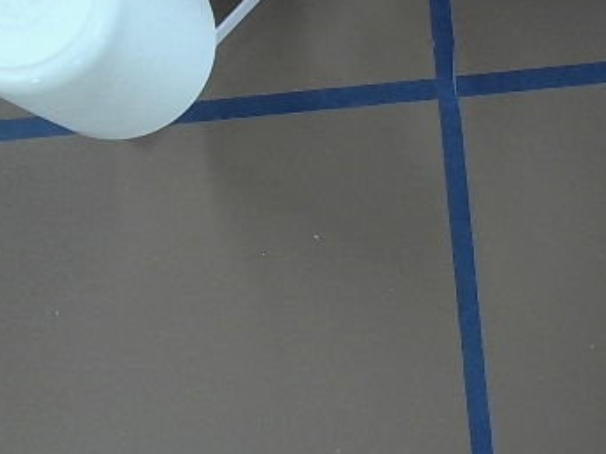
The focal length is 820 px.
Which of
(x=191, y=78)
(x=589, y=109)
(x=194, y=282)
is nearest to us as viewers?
(x=191, y=78)

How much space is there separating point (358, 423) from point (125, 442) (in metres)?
0.108

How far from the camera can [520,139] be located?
367 millimetres

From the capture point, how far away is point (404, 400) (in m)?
0.378

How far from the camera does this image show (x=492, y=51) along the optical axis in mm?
367

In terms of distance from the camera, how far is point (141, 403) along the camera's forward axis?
392 mm

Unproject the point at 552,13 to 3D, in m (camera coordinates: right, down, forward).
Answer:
(0.114, -0.098, 0.363)

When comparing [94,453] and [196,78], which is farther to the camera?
[94,453]

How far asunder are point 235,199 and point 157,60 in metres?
0.127

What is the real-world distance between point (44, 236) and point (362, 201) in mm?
149

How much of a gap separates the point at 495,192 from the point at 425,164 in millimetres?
35

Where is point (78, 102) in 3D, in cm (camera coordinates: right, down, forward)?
(-6.8, -3.8, 25.4)

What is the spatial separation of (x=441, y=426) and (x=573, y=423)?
2.36 inches

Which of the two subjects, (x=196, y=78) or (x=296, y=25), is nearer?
(x=196, y=78)

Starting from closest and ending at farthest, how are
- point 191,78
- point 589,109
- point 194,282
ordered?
1. point 191,78
2. point 589,109
3. point 194,282

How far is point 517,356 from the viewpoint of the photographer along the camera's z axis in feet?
1.218

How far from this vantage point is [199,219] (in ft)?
1.266

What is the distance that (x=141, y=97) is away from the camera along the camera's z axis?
27.2 centimetres

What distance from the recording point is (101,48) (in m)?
0.234

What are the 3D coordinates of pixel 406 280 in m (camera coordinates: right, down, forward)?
(0.047, 0.025, 0.376)

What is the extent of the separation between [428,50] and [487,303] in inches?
4.71

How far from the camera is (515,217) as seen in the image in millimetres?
369

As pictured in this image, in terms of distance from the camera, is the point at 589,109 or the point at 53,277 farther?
the point at 53,277
